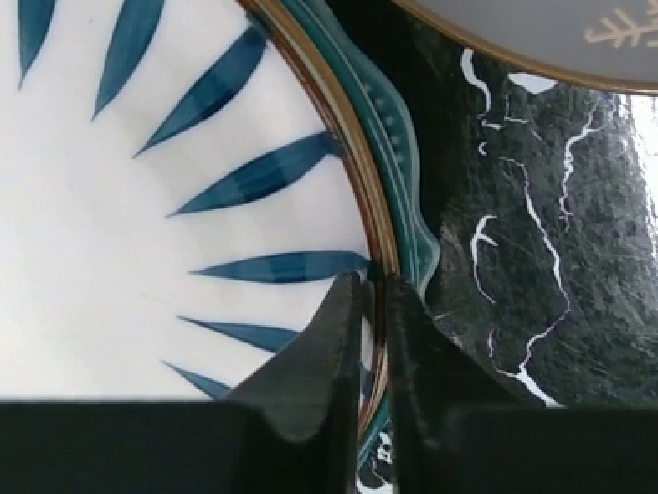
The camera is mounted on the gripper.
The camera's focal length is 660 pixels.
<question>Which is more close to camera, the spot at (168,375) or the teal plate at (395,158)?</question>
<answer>The teal plate at (395,158).</answer>
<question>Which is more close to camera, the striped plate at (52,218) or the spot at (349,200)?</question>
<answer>The spot at (349,200).</answer>
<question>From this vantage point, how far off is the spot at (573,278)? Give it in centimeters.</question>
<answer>18.2 cm.</answer>
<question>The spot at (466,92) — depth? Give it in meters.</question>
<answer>0.168 m.</answer>
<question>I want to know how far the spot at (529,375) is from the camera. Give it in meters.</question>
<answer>0.198 m.</answer>
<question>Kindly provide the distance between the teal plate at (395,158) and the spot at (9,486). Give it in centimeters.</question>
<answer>12.4 cm.</answer>
